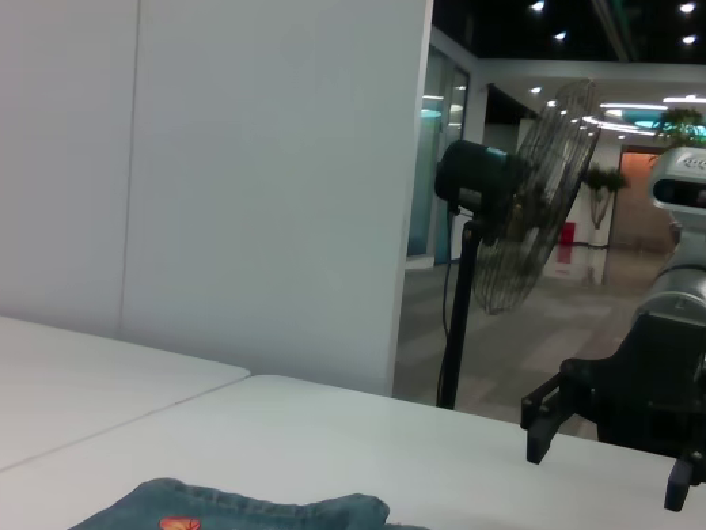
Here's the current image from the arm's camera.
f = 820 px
What's the distance to point (340,49) from the camera position?
1) 62.2in
2) 98.1in
3) 39.5in
4) 25.1in
3
For point (660,401) and point (473,460), whose distance to the camera is larger?
1) point (660,401)
2) point (473,460)
2
Estimate how far from the lens point (497,121) is.
1) 284.5in
2) 141.6in
3) 200.7in
3
Could you tell me how far apart point (220,46) and point (292,199) really are?
1) 3.8in
2) 5.7in
3) 8.5in
4) 12.8in
3
Is point (292,199) less than 70in out from the lens?
1) Yes
2) No
1
Judge whether point (220,46) lies more than 80in away from the camera.
1) Yes
2) No
2
Judging from the image, how far is point (349,33) from point (497,121)?
1) 166.8in
2) 115.4in
1
